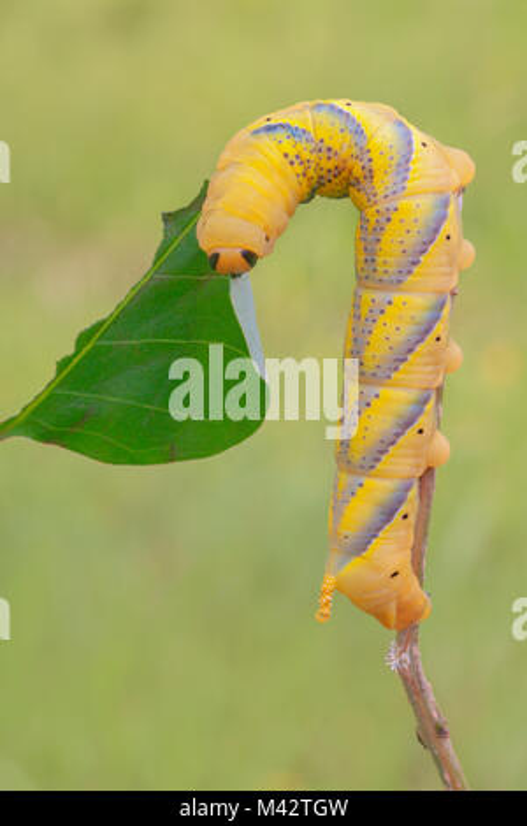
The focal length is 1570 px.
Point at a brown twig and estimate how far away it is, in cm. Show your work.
Location: (415, 668)
Edges: (440, 391), (447, 788)
Span in pixels = sqrt((447 - 440)^2 + (788 - 391)^2) = 397 px
Actual span: about 6.1 cm
Distance = focal length * actual span / span in pixels = 1570 * 6.1 / 397 = 24.1 cm
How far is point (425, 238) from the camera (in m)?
0.24
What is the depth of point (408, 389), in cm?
24.7
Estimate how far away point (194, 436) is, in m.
0.23
